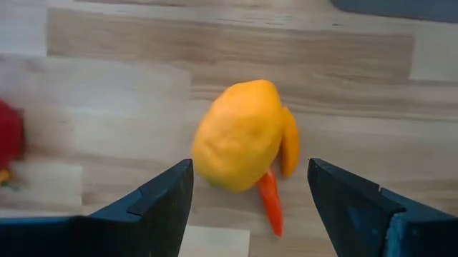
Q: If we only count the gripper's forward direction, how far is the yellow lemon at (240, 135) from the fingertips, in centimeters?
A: Approximately 3.1 centimeters.
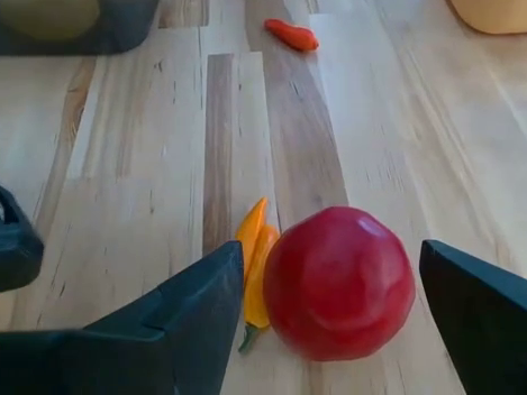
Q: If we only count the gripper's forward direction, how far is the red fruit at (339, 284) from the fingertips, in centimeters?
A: Approximately 2.3 centimeters.
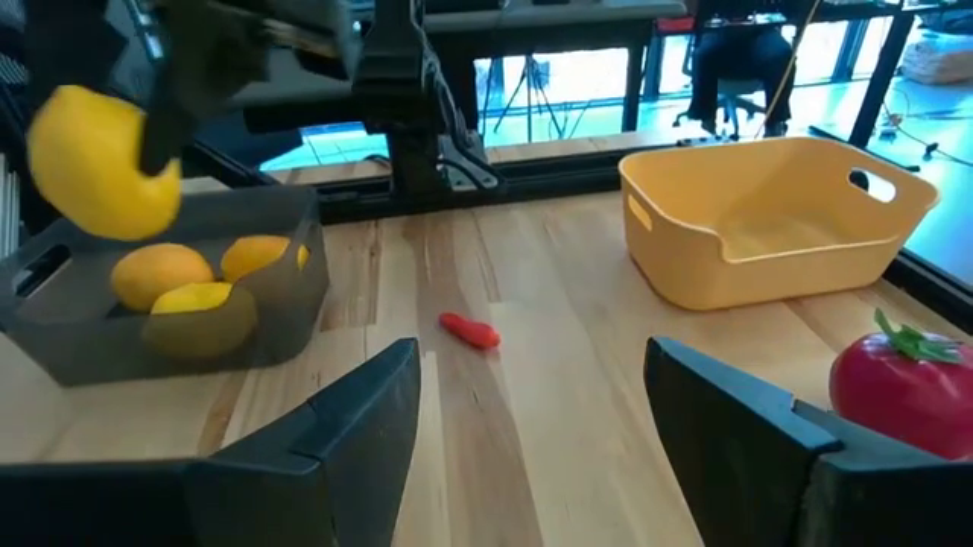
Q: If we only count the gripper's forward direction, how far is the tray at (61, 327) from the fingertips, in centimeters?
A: Approximately 17.8 centimeters.
